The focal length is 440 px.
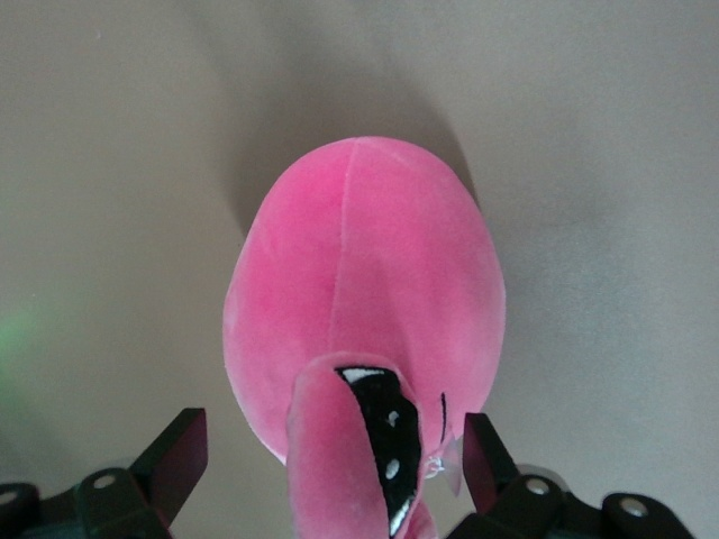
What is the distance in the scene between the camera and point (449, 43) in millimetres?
207

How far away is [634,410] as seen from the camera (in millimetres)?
285

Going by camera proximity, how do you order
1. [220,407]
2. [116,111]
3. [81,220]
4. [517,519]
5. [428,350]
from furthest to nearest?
[220,407], [81,220], [116,111], [428,350], [517,519]

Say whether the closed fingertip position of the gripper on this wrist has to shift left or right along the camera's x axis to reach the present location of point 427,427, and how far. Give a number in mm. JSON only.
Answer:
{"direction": "right", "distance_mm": 32}

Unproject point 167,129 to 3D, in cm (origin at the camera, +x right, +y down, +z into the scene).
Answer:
(-12.1, -9.0, 26.8)

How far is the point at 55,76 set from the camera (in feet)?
0.885

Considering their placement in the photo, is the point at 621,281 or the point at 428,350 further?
the point at 621,281

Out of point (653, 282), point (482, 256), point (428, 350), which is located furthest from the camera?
point (653, 282)

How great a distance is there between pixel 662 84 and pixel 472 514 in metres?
0.204

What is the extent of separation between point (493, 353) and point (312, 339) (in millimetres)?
81

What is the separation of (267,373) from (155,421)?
34.3 centimetres

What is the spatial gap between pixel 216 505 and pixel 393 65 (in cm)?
49.2

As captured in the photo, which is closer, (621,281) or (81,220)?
(621,281)

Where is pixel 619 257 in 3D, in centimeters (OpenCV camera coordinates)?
(14.1, -0.9, 23.7)

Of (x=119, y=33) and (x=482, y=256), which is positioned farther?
(x=119, y=33)

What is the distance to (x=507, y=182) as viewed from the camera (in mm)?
232

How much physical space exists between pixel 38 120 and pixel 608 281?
37.5 centimetres

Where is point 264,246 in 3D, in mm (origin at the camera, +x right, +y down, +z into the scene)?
(-40, -11, 178)

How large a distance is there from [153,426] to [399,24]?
1.407ft

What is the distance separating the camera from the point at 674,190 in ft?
0.701

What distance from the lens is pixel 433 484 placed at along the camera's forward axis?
1.228ft

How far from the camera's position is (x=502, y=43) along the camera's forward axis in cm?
20.1

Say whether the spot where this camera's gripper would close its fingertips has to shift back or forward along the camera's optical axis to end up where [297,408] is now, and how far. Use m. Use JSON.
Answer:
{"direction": "back", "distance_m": 0.044}

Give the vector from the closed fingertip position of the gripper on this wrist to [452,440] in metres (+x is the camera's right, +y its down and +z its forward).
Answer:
(0.044, 0.001, 0.000)

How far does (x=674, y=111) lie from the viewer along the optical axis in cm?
19.8

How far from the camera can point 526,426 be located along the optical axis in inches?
12.40

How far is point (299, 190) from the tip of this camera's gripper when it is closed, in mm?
99
